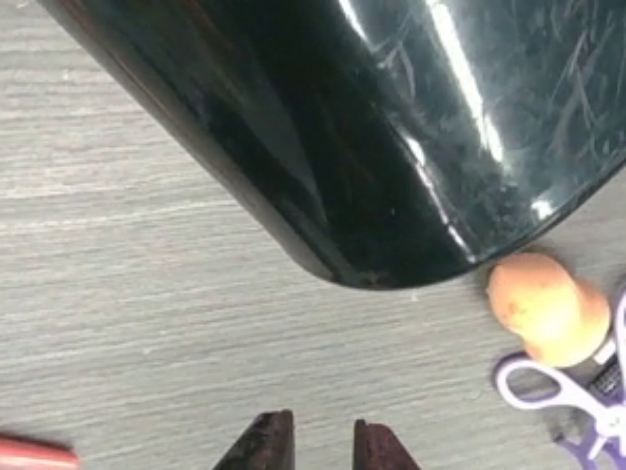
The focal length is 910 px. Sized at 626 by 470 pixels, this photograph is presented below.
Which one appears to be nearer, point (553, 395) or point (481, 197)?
point (481, 197)

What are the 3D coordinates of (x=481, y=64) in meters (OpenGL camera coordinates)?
(0.018, 0.018, -0.099)

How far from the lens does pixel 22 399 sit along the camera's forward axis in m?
0.32

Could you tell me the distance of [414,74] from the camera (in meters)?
0.10

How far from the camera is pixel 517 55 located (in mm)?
101

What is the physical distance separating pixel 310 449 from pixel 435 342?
2.78 inches

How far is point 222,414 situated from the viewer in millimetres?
359

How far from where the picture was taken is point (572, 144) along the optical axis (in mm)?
108

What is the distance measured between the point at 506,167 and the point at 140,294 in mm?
230

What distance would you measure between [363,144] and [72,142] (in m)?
0.20

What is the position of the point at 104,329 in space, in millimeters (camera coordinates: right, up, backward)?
(-73, -34, -320)

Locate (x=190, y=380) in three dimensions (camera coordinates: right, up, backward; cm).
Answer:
(-4.6, -5.6, -34.4)

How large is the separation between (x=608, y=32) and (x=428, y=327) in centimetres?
28.0

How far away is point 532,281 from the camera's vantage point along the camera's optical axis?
355 mm

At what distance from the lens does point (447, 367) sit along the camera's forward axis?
392mm

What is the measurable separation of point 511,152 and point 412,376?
0.29 meters

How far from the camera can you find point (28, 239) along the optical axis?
294mm

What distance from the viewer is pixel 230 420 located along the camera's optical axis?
14.23 inches

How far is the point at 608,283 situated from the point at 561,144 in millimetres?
316
